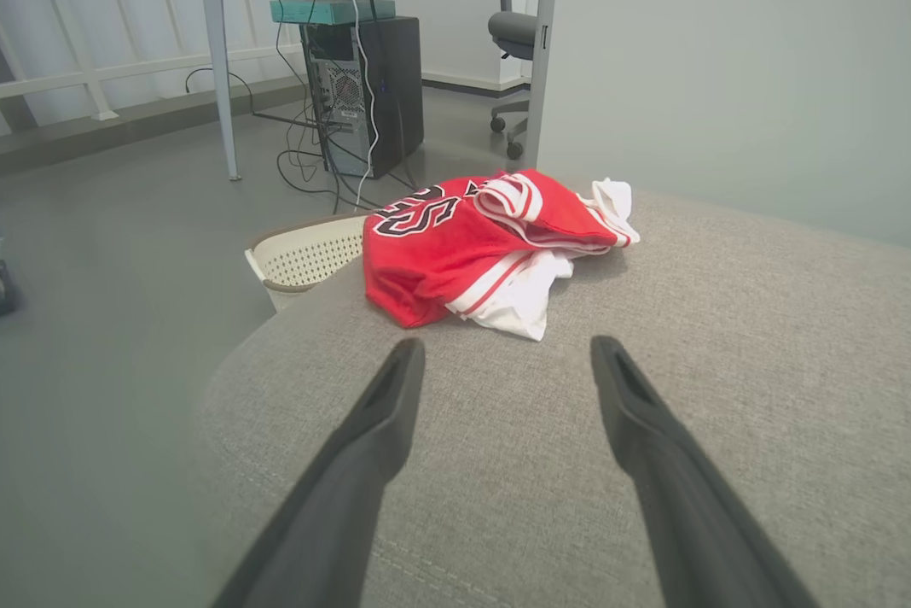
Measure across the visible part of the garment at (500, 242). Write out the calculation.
Real span ~ 11.1 cm
Edge pixels: (492, 329), (508, 172)
Apparent span = sqrt((508 - 492)**2 + (329 - 172)**2) = 158 px
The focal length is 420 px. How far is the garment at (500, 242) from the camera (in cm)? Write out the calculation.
Depth = focal length * real span / apparent span = 420 * 11.1 / 158 = 29.5 cm
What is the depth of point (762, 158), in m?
0.684
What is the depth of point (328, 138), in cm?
133.3
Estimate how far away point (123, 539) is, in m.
0.507
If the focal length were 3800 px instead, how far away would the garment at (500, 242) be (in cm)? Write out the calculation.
Depth = focal length * real span / apparent span = 3800 * 11.1 / 158 = 267.0 cm
